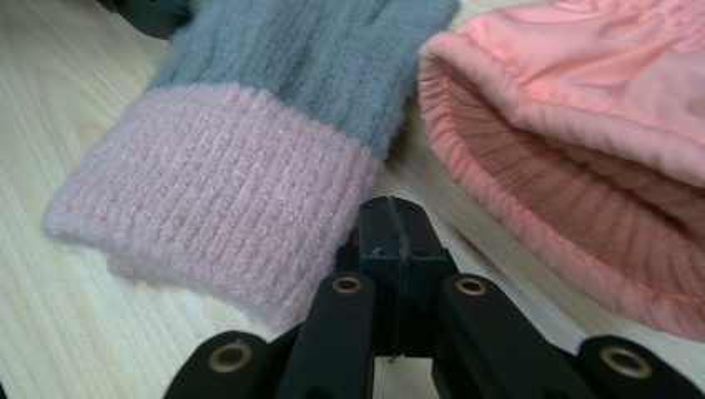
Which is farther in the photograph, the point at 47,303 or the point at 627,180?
the point at 47,303

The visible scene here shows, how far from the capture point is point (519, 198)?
0.103 meters

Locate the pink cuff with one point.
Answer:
(225, 185)

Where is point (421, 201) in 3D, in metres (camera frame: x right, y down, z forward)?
(0.023, 0.001, 0.121)

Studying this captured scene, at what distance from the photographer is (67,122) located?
0.153 metres

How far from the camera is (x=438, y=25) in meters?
0.140

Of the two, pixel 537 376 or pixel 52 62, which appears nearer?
pixel 537 376

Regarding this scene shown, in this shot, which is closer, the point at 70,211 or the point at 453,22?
the point at 70,211

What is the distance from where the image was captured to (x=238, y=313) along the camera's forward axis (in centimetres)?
11.7

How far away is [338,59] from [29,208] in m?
0.135

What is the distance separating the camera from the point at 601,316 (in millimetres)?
103

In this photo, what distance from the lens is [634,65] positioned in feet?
0.255

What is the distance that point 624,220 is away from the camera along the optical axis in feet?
0.286

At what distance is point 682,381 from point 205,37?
0.493 ft

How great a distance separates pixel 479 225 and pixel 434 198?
0.055 feet

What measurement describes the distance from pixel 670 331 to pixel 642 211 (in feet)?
0.100

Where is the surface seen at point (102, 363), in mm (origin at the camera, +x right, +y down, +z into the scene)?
(-82, 54, 118)

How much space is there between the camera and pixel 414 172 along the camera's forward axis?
125 mm
